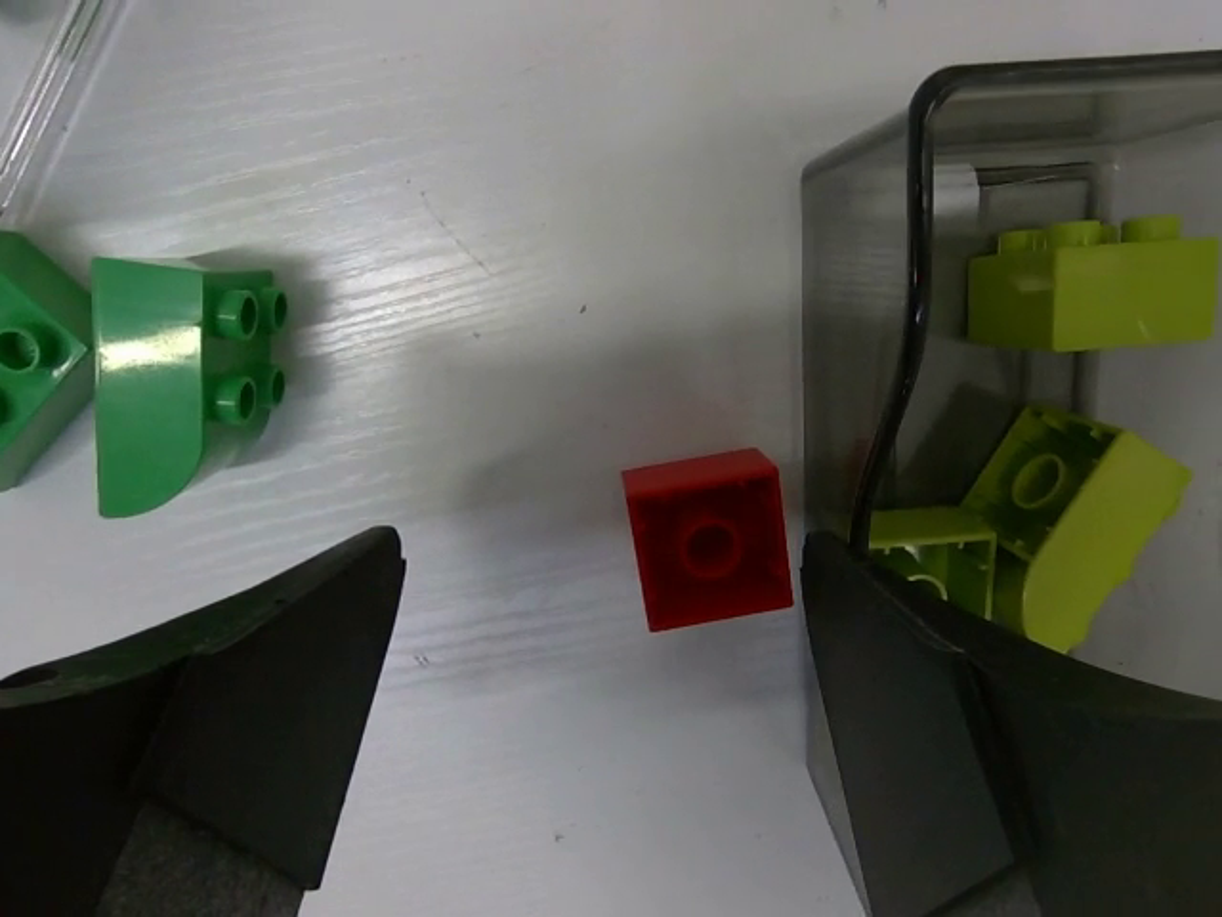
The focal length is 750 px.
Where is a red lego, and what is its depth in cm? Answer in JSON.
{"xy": [707, 516], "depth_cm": 15.8}
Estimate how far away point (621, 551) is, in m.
0.179
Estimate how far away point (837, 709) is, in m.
0.125
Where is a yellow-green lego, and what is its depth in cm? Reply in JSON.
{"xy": [1089, 285], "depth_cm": 13.6}
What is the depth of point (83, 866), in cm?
6.8
